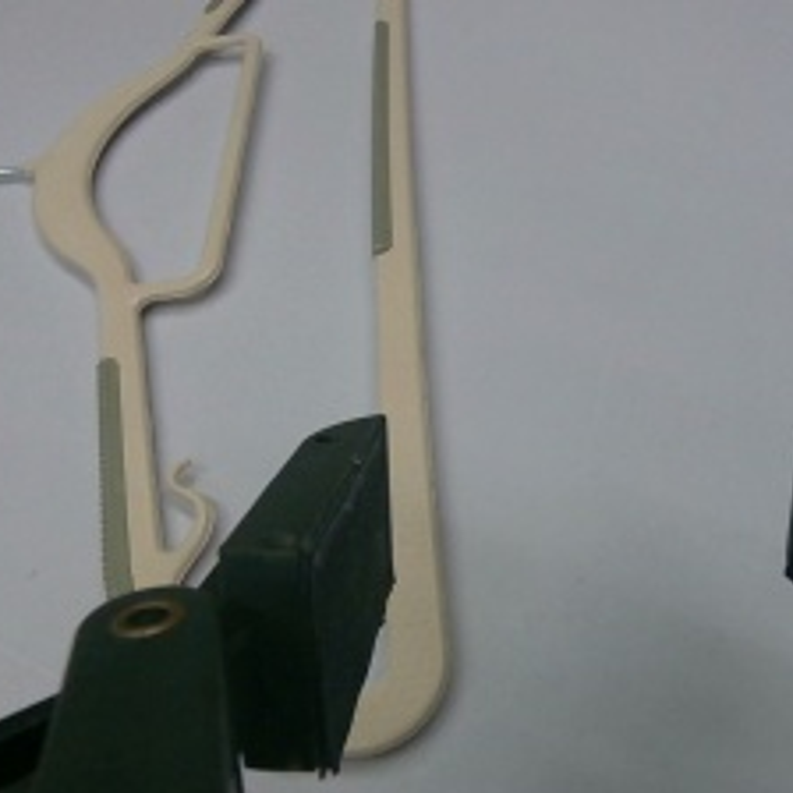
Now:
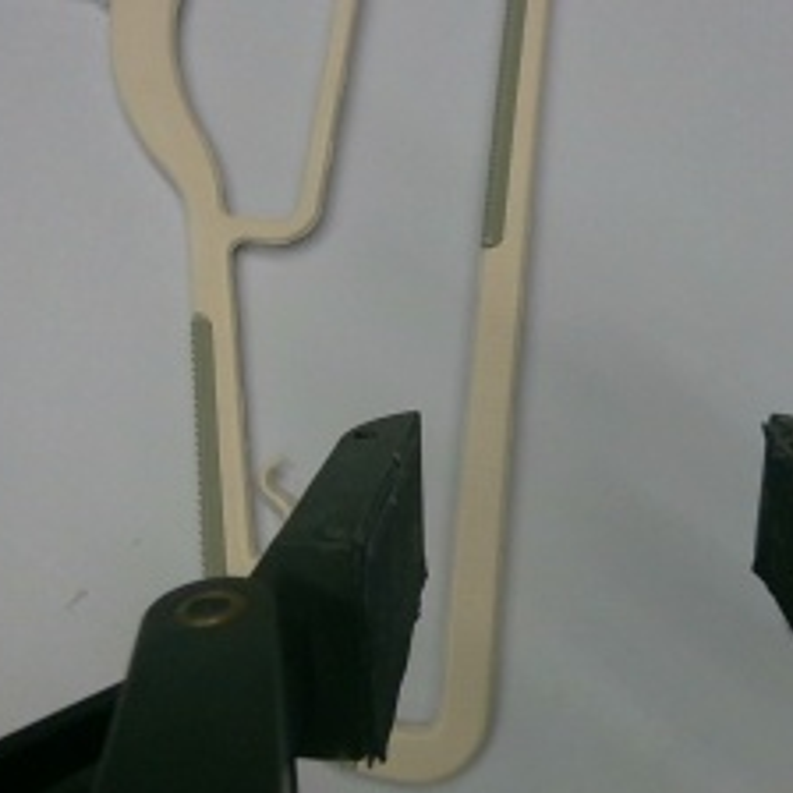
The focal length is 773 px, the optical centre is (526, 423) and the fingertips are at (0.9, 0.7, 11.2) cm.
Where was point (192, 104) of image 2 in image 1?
[104, 220]
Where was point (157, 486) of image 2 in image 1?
[57, 515]
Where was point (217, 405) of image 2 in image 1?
[123, 431]
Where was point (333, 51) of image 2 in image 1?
[229, 165]
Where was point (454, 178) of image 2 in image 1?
[345, 222]
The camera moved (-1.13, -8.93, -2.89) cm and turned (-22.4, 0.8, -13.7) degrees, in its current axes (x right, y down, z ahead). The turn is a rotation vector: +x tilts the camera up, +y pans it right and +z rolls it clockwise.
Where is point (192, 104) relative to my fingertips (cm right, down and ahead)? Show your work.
In image 1: (104, 220)
Lens distortion: small
Without the rotation = (104, 220) rotated by (22.4, -0.8, 13.7) degrees = (101, -297)
Parallax in y = -297 - 104 = -401 px
Pixels from centre = -297 - 423 = -720 px
Depth = (focal length * move down - pixels from centre * move ahead) / parallax = (773 * (-8.93) - (-720) * (-2.89)) / (-401) = (-6902.89 - 2080.8) / (-401) = -8983.69 / (-401) = 22.4 cm
Right of the camera: about -9.8 cm
Down from the camera: about -9.4 cm
Offset = (right, down, depth) - fingertips = (-9.8, -9.4, 22.4) - (0.9, 0.7, 11.2) = (-10.7, -10.1, 11.2) cm
If I closed now, would that point be between the fingertips? no
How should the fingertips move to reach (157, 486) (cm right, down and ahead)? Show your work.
In image 1: (57, 515)
Lens distortion: small
Without the rotation = (57, 515) rotated by (22.4, -0.8, 13.7) degrees = (42, 83)
Parallax in y = 83 - 486 = -403 px
Pixels from centre = 83 - 423 = -340 px
Depth = (focal length * move down - pixels from centre * move ahead) / parallax = (773 * (-8.93) - (-340) * (-2.89)) / (-403) = (-6902.89 - 982.6) / (-403) = -7885.49 / (-403) = 19.6 cm
Right of the camera = (x - centre x) * depth / focal length = (157 - 526) * 19.6 / 773 = -9.4 cm
Down from the camera = (y - centre y) * depth / focal length = (486 - 423) * 19.6 / 773 = 1.6 cm
Offset = (right, down, depth) - fingertips = (-9.4, 1.6, 19.6) - (0.9, 0.7, 11.2) = (-10.3, 0.9, 8.4) cm
If I closed now, would that point be between the fingertips? no
